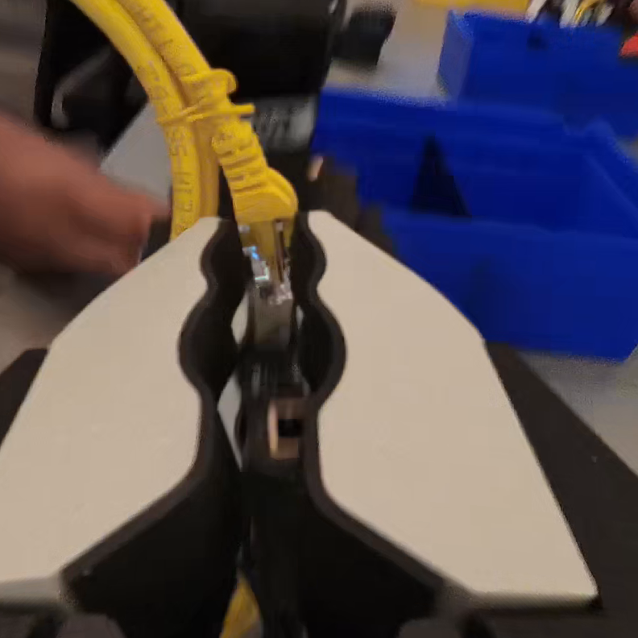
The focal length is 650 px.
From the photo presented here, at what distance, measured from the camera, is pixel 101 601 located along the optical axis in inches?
2.52

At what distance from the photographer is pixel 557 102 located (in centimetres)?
91.4

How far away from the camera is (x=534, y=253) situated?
41.5 centimetres

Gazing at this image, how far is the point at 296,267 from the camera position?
118 millimetres

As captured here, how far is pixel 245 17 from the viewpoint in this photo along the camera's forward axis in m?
0.187

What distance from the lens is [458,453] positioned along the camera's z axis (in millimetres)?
80

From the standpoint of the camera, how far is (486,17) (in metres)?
1.030
